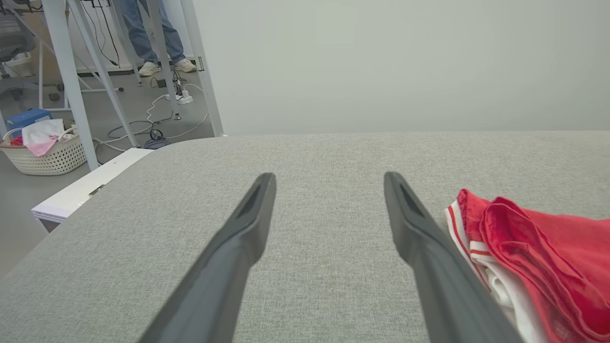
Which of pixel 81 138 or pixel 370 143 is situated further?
pixel 81 138

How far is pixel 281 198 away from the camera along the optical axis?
12.75 inches

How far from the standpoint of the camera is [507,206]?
21.1 centimetres

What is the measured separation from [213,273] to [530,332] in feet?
0.659

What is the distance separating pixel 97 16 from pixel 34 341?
113.14 inches

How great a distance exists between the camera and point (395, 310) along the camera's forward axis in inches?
8.12

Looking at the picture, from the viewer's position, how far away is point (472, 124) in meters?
0.692

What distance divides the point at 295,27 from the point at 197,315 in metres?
0.666

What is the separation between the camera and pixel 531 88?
24.59 inches

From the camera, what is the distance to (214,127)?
78.5 centimetres

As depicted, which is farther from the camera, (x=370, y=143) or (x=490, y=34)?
(x=490, y=34)

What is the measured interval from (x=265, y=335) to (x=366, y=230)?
130 millimetres

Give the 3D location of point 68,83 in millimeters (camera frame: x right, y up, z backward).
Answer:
(-804, 300, -923)

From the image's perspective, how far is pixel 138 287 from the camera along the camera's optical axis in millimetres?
246

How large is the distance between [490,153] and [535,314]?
0.268 m

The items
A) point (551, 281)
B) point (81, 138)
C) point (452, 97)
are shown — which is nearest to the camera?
point (551, 281)

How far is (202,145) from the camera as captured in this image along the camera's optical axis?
0.490m

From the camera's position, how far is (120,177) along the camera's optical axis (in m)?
0.442

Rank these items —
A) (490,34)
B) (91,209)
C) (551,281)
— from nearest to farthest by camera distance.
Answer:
(551,281) < (91,209) < (490,34)

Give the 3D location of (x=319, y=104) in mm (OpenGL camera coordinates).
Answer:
(39, 179, -714)

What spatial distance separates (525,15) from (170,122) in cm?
170.5

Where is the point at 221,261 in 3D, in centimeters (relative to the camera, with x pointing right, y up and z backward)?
(-2.0, -2.2, -6.8)

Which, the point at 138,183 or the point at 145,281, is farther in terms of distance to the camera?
the point at 138,183
